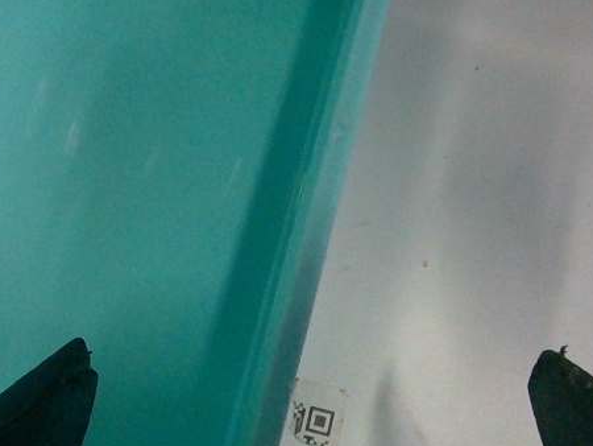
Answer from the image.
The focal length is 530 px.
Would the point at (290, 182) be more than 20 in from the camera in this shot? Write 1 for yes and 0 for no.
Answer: 0
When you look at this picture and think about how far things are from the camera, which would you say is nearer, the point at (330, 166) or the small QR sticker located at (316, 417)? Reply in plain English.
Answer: The point at (330, 166), I think.
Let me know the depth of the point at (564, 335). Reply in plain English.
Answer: The camera is 6.9 in from the point at (564, 335).
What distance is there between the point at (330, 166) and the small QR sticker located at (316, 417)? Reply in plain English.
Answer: ~4.0 in
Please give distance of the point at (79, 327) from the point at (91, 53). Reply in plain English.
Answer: Estimated: 4.0 in.
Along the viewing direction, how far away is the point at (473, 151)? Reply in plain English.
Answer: About 7.5 in from the camera.
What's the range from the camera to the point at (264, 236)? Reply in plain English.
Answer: Estimated at 7.1 in.
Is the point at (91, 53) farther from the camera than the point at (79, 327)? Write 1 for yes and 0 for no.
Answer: 1
